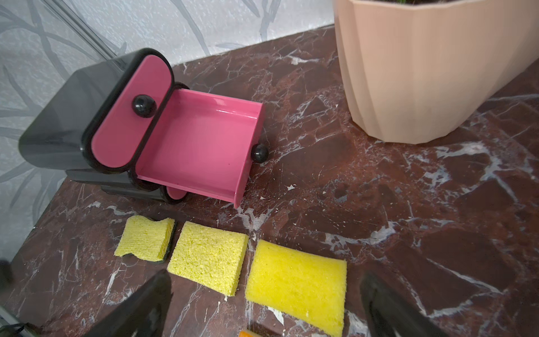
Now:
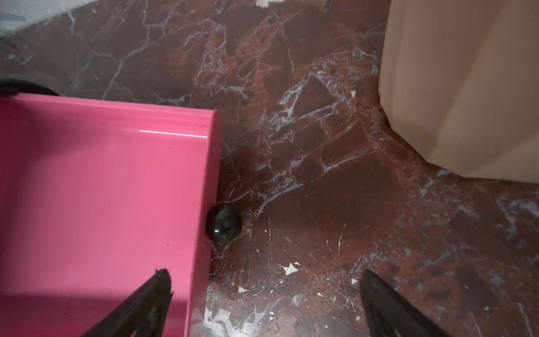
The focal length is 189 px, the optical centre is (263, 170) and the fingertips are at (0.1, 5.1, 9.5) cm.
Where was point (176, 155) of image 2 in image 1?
[239, 125]
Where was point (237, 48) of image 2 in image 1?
[277, 83]
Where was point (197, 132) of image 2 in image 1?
[252, 115]
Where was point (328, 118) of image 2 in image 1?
[322, 117]
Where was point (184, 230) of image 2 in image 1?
[237, 160]
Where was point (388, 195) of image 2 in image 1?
[348, 152]
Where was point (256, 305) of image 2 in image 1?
[269, 205]
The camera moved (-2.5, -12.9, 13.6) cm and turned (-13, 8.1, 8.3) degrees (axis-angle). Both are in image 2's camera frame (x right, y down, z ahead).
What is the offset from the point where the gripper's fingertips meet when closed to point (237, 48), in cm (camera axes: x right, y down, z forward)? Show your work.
In image 1: (277, 83)
Lens distortion: small, but non-square pixels can throw off triangulation
Estimated depth ~ 23.5 cm
Right of the camera ~ -3.2 cm
Down from the camera ~ -14.1 cm
From the fingertips = (right, down, depth) - fingertips = (-3.2, -14.1, 23.5) - (0.1, 5.1, 9.5) = (-3.3, -19.2, 14.0) cm
Between the fingers? no
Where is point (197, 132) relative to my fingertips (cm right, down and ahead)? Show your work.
In image 1: (252, 115)
Lens distortion: small, but non-square pixels can throw off triangulation
Estimated depth ~ 18.2 cm
Right of the camera ~ -6.4 cm
Down from the camera ~ -3.3 cm
From the fingertips = (right, down, depth) - fingertips = (-6.4, -3.3, 18.2) - (0.1, 5.1, 9.5) = (-6.5, -8.4, 8.7) cm
Between the fingers? no
